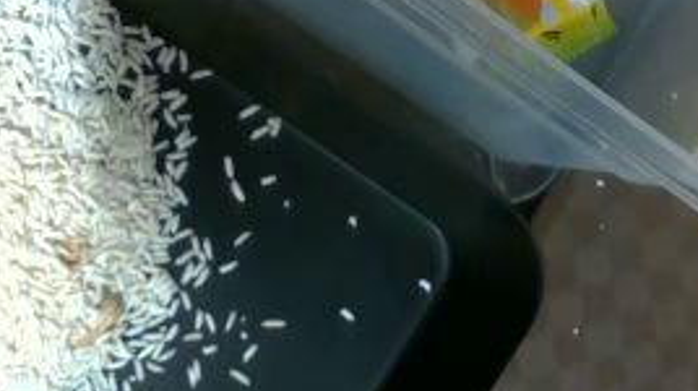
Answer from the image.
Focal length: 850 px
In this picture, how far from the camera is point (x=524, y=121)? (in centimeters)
20.2 cm.

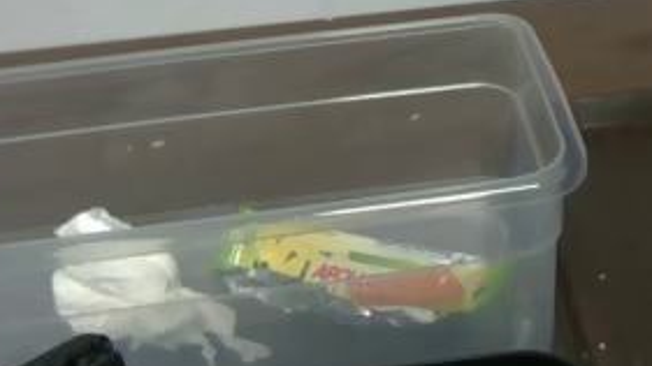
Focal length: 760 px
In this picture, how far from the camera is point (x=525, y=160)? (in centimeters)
31.8 cm.

